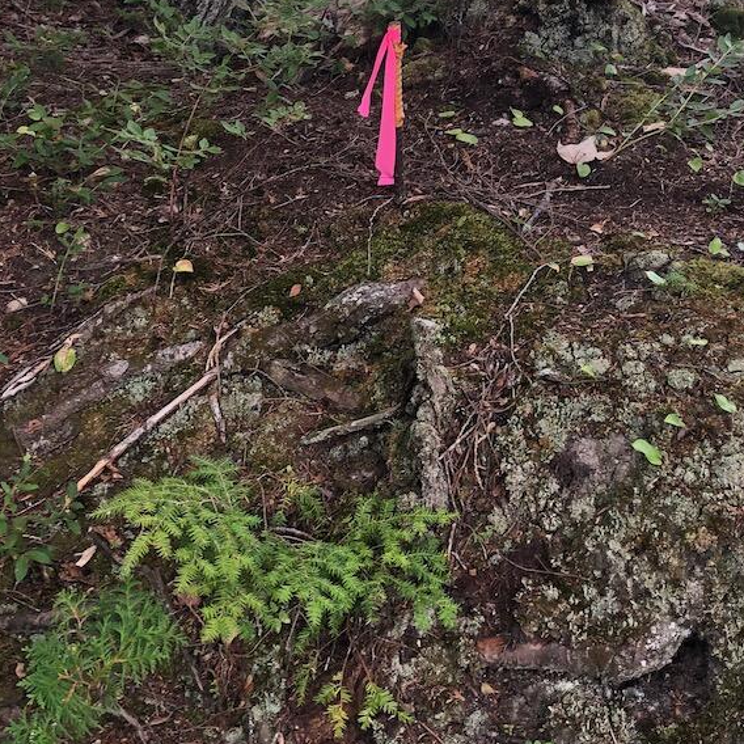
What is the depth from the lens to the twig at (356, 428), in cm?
201.0
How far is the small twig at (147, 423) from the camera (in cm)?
200.5
